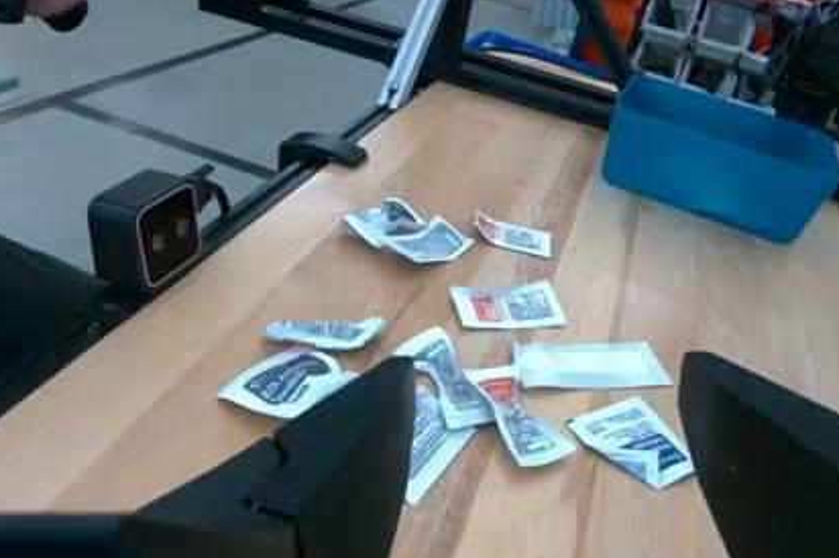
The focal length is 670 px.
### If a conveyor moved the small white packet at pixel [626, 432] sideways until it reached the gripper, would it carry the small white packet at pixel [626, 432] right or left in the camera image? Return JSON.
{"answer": "left"}

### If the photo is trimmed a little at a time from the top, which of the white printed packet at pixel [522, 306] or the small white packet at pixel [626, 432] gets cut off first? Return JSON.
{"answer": "the white printed packet"}

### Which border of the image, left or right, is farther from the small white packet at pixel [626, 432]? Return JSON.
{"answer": "left"}

